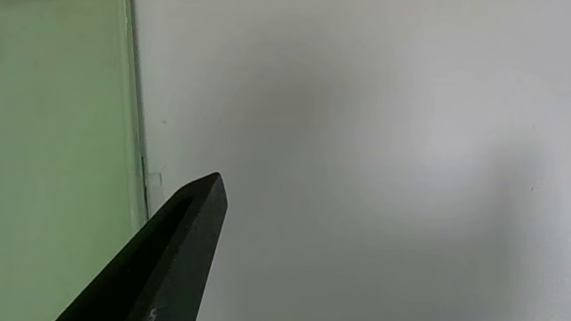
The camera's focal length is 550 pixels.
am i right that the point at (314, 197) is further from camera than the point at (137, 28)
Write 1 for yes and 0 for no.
0
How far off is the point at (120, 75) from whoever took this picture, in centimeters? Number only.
26.1
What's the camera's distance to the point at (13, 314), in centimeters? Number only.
24.4
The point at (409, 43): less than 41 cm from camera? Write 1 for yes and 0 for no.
1
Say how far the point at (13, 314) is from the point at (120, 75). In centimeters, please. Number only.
11.0
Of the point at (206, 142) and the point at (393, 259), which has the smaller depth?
point at (393, 259)
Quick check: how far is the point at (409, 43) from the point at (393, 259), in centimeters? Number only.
9.0
